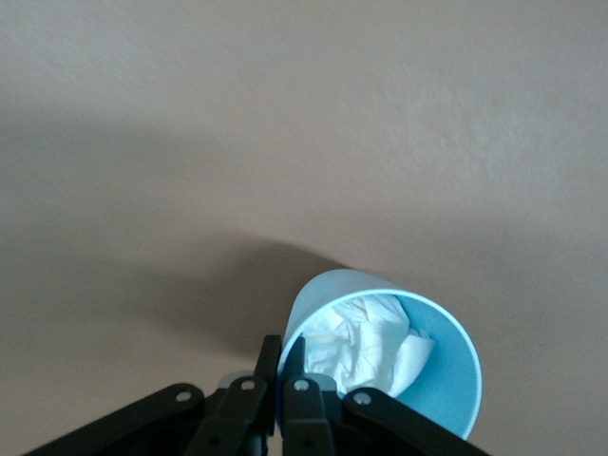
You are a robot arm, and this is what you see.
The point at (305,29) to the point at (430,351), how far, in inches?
Approximately 6.6 inches.
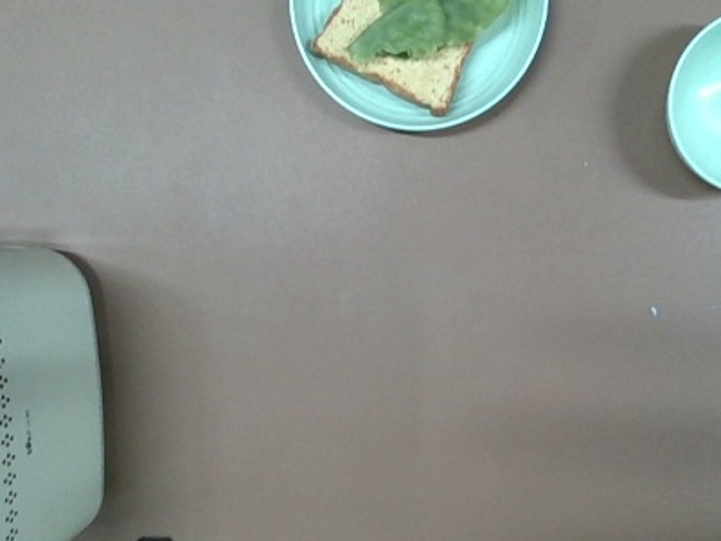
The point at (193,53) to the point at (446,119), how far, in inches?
Approximately 8.4 inches.
